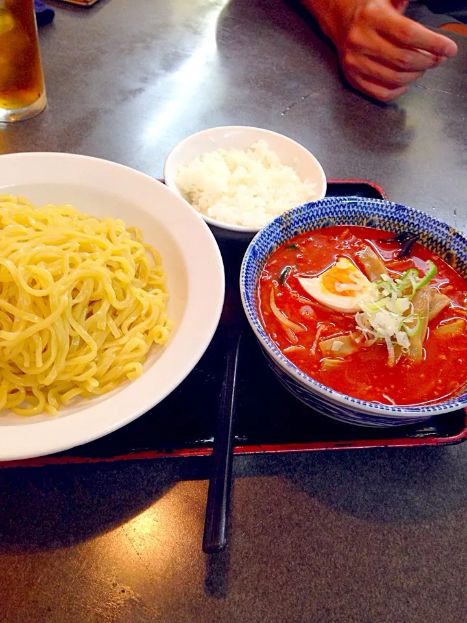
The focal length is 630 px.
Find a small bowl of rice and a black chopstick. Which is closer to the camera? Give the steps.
Small bowl of rice: at (243, 178), depth ≈ 52.9 cm
Black chopstick: at (222, 459), depth ≈ 34.7 cm
Depths: 34.7 < 52.9
Answer: black chopstick
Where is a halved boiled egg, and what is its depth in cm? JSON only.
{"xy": [340, 287], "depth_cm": 41.7}
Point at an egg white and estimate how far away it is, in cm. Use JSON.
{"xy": [337, 298], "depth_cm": 41.2}
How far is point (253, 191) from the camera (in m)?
0.520
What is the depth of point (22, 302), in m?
0.373
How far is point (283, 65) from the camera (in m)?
0.760
